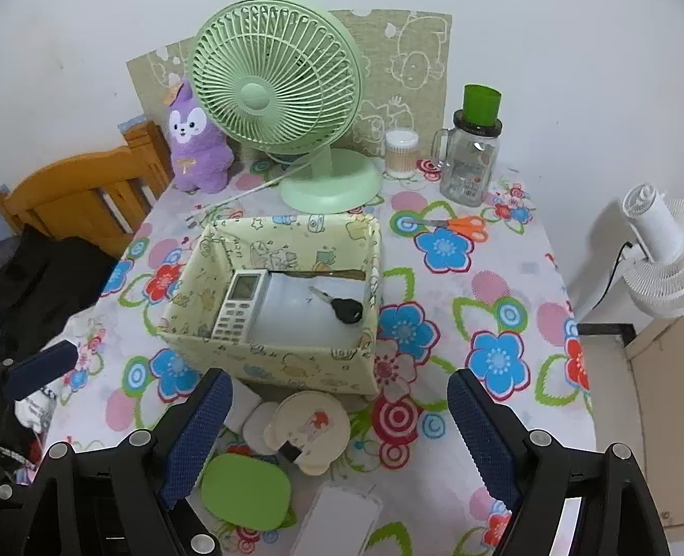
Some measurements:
What depth does the camera see the spot at (x=570, y=440) at?
A: 244 millimetres
B: 533 millimetres
C: 51 millimetres
D: 112 millimetres
Answer: A
Given the spot at (x=346, y=85) and the spot at (x=383, y=181), return the one closer to the camera.
A: the spot at (x=346, y=85)
B: the spot at (x=383, y=181)
Answer: A
Farther one, the spot at (x=309, y=280) or the spot at (x=333, y=41)?
A: the spot at (x=309, y=280)
B: the spot at (x=333, y=41)
Answer: A
